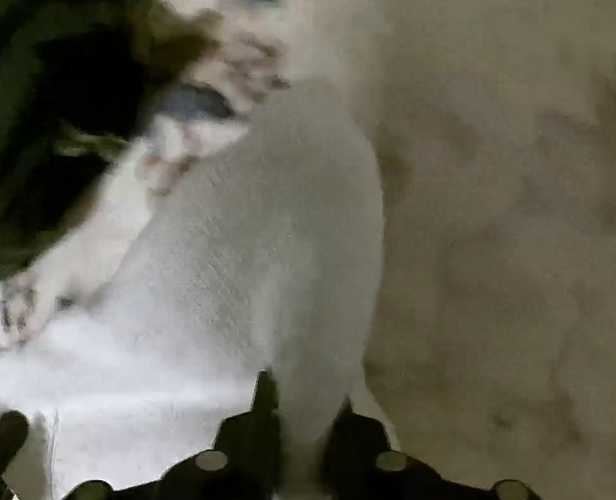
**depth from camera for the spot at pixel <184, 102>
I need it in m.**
0.197 m

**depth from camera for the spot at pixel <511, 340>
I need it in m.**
0.120 m

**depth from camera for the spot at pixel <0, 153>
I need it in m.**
0.166 m

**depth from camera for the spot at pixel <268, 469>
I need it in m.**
0.076 m

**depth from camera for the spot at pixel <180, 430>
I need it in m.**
0.141 m

